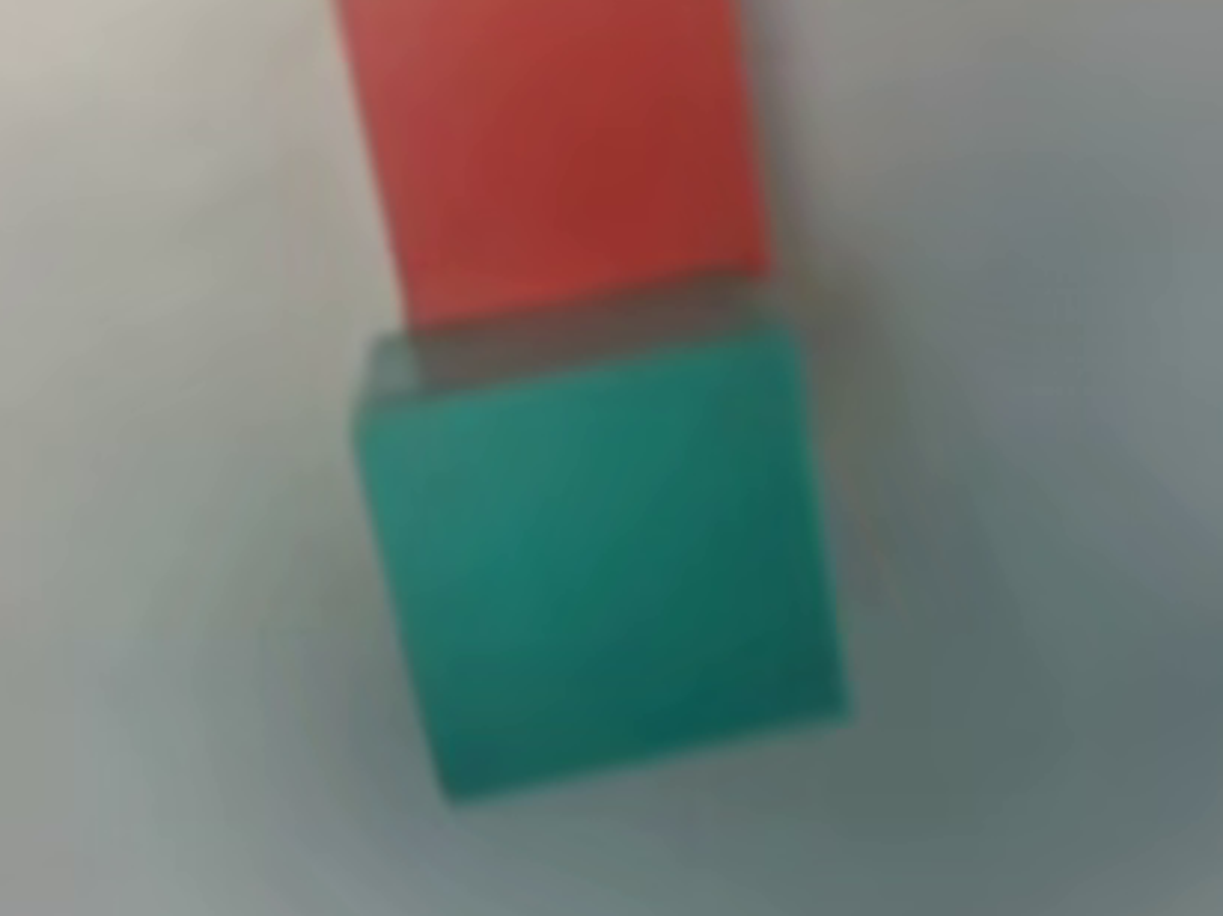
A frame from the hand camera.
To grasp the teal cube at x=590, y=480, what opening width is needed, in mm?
About 40 millimeters across.
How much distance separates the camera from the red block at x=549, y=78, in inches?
7.2 inches, roughly.
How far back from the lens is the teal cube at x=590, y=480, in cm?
Somewhere near 16.2 centimeters.
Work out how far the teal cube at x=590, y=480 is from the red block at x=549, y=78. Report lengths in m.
That's roughly 0.046 meters.
